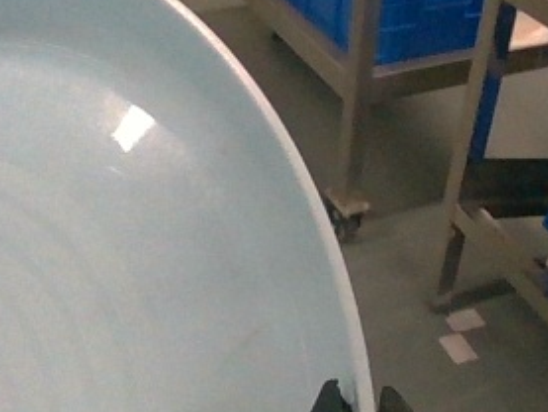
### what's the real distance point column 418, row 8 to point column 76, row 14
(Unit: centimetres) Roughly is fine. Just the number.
143

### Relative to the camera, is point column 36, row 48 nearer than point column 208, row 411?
no

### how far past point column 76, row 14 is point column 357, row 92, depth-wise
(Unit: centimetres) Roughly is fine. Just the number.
136

